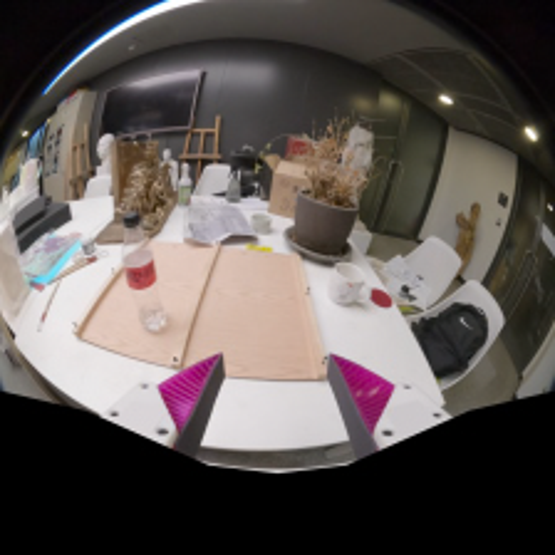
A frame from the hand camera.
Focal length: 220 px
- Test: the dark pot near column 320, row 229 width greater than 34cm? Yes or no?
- No.
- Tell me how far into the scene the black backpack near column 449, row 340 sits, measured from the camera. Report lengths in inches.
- It's 27.5in away.
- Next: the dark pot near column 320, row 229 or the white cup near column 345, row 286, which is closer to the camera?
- Looks like the white cup.
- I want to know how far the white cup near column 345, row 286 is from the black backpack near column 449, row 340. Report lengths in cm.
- ~66.9cm
